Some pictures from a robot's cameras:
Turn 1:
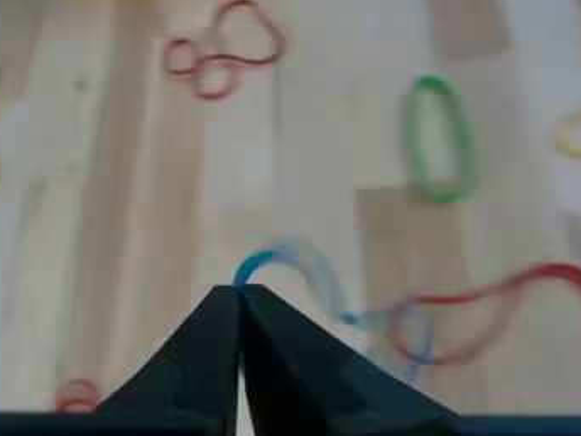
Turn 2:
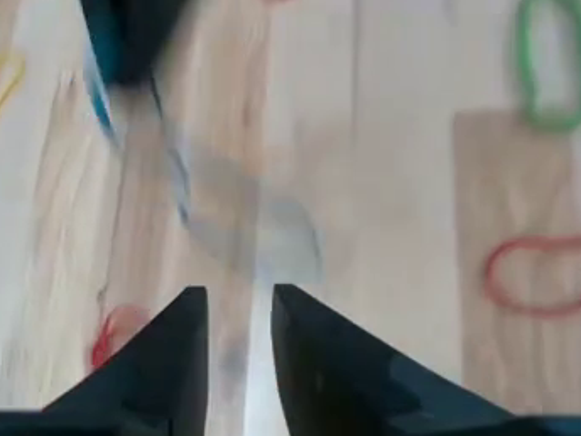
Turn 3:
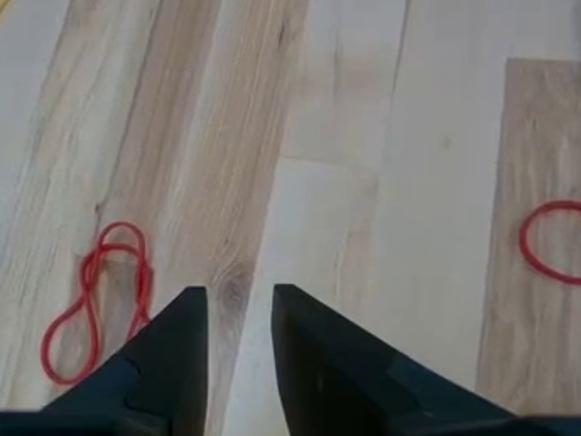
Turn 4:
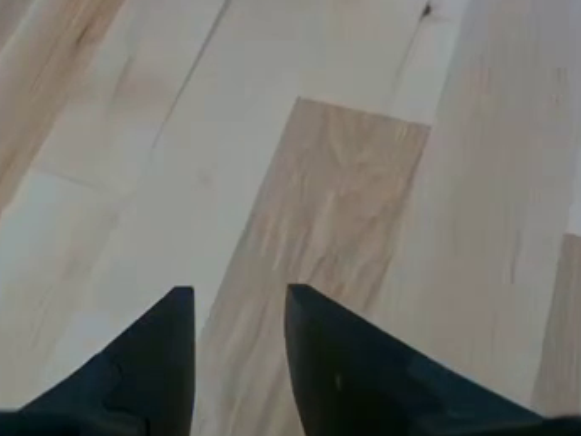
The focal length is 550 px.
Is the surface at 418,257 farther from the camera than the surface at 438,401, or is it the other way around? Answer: surface at 418,257
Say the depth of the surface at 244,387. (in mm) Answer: 160
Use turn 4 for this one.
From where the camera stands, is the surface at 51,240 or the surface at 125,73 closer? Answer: surface at 51,240
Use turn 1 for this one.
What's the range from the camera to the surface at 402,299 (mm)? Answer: 271
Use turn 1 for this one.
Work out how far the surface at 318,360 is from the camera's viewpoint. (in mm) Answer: 75
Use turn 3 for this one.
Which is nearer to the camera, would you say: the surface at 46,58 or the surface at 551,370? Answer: surface at 551,370
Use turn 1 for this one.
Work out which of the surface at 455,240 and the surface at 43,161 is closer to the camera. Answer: surface at 455,240
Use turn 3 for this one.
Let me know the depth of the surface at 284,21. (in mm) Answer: 267
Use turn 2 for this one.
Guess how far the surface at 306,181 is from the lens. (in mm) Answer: 270
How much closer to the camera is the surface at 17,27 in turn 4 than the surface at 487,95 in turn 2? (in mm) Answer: 43
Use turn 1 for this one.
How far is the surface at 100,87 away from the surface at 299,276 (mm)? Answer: 212
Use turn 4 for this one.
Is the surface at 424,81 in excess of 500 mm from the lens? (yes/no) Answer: No
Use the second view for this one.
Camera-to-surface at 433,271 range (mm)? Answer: 247
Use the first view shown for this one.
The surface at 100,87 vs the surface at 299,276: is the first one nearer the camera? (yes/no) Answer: No
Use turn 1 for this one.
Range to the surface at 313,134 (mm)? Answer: 324
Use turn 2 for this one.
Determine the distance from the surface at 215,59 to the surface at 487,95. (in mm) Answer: 139
